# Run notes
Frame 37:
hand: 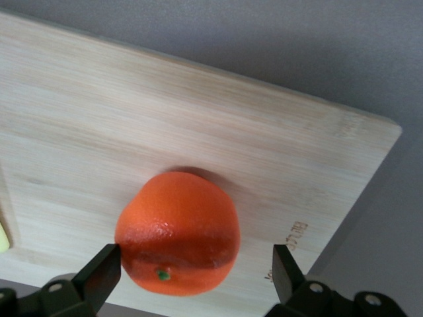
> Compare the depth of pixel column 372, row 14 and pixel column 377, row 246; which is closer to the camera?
pixel column 372, row 14
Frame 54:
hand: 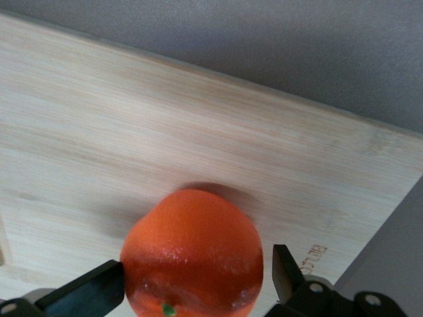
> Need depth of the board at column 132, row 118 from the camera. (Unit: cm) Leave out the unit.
13.7
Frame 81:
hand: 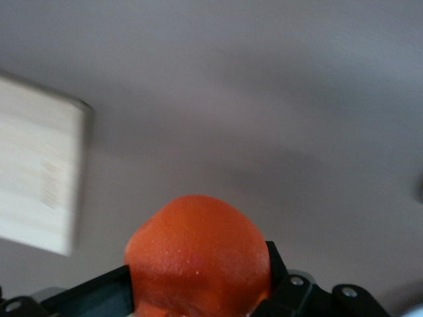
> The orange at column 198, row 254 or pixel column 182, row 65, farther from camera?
pixel column 182, row 65
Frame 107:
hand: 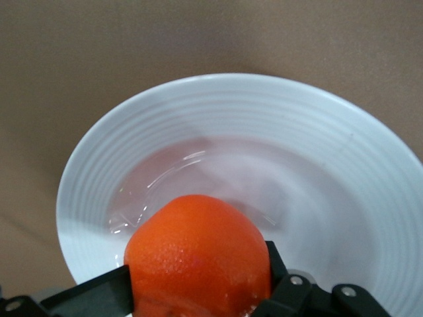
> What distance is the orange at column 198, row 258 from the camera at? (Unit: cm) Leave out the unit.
11.2
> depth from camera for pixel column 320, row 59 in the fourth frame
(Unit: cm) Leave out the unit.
12.7
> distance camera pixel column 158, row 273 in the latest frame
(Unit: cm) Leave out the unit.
11.2
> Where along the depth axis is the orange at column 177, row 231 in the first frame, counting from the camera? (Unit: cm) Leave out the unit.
13.3
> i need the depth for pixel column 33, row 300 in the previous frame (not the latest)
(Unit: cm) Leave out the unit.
9.6
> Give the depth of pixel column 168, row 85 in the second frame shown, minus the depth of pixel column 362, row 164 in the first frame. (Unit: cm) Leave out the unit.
-3.4
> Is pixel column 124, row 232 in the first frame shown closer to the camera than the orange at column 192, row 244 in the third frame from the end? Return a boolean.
False
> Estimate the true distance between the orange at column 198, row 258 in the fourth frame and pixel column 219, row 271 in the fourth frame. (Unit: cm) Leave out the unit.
1.0
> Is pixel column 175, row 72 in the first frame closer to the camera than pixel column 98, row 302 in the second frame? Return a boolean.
False
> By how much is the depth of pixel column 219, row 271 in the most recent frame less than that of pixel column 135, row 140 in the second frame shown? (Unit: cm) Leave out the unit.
3.2
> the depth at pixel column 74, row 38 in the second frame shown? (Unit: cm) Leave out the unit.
12.1
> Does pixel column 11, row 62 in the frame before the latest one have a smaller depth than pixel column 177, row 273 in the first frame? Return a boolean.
False
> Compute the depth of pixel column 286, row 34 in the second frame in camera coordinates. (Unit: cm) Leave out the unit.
12.3
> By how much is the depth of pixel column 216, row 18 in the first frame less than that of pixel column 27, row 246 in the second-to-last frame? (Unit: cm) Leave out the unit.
24.8
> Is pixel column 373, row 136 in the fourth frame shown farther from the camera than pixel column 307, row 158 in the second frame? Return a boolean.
False
